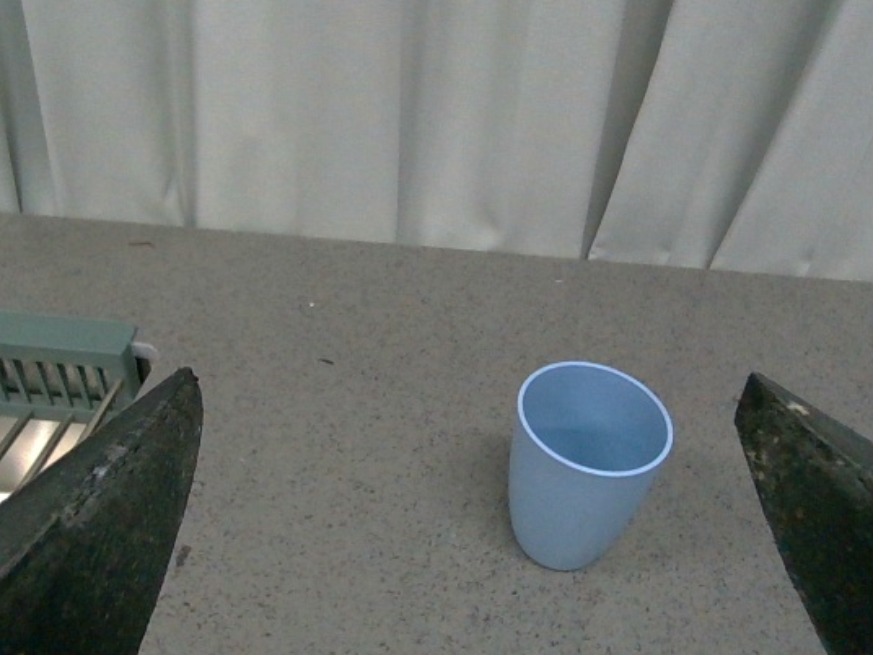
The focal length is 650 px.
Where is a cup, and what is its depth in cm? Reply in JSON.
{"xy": [592, 443], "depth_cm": 38.3}
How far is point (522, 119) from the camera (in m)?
0.575
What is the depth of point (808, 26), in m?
0.533
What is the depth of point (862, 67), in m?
0.524
